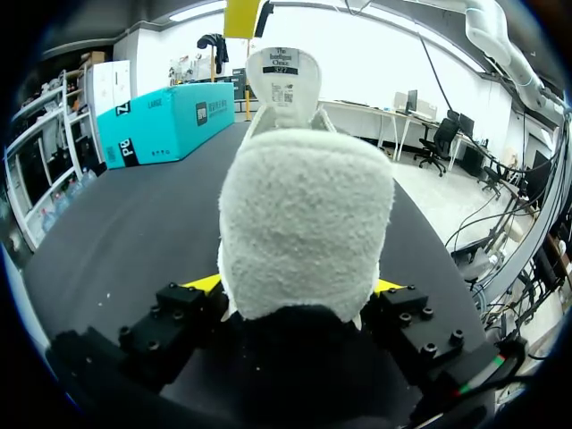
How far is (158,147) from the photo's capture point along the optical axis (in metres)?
0.31

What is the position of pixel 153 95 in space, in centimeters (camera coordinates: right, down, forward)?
(-26.3, -22.0, 23.6)

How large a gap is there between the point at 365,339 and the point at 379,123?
3.52 m

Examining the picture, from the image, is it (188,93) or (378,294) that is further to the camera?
(188,93)

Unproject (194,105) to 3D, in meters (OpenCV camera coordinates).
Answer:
(-0.218, -0.237, 0.337)

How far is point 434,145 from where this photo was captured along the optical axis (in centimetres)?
213.7

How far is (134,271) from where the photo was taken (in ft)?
0.41

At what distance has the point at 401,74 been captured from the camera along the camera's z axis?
2171mm

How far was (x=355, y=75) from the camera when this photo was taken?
2315 millimetres

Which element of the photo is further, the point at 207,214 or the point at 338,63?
the point at 338,63

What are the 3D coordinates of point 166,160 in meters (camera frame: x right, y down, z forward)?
(-0.261, -0.104, 0.325)

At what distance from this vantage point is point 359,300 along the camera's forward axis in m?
0.06

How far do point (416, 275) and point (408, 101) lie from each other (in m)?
3.34

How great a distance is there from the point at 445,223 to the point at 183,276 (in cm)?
198.7

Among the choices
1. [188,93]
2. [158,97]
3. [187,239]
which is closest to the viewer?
[187,239]

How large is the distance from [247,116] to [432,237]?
257.0cm

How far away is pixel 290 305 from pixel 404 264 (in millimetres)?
139

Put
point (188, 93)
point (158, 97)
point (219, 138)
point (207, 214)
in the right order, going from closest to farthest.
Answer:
point (207, 214) → point (158, 97) → point (188, 93) → point (219, 138)

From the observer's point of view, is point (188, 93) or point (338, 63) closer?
point (188, 93)

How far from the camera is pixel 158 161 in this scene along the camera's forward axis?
0.32 m

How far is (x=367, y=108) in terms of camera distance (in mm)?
2193

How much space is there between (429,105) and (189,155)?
3899mm

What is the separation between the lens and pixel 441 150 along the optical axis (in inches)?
81.68
